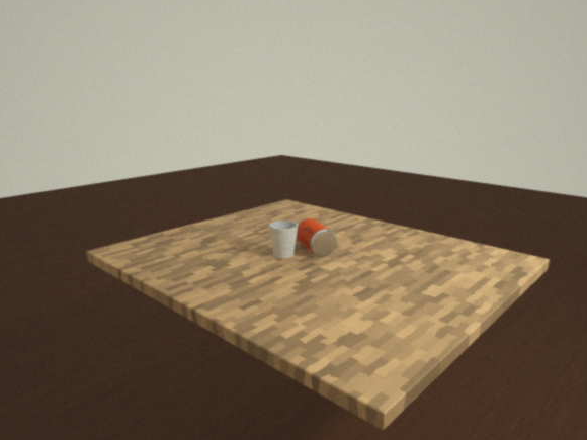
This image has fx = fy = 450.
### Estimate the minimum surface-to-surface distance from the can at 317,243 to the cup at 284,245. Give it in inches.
0.9 inches

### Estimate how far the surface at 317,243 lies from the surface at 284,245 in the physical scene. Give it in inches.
3.2 inches

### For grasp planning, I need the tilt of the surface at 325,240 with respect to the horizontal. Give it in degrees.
90 deg

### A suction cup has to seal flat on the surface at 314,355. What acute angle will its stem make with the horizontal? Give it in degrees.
90 deg

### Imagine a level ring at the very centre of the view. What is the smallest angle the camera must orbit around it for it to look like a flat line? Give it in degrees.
17 deg

